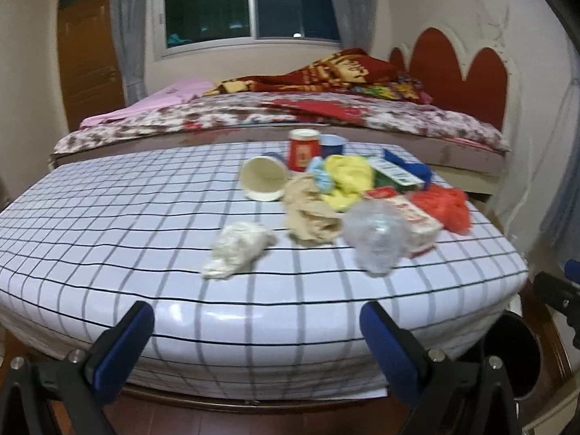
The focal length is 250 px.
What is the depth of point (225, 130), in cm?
66.1
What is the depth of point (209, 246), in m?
0.280
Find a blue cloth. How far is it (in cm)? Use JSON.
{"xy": [422, 171], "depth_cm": 32.8}
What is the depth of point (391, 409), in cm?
40.4
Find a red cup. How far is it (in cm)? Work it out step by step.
Location: (303, 140)
Edges: (289, 149), (320, 151)
Size in pixels = sqrt((320 - 289)**2 + (151 - 149)**2) = 31 px
Physical size ~ 5.2 cm
Distance from the camera = focal length * physical size / size in pixels = 250 * 5.2 / 31 = 41.9 cm
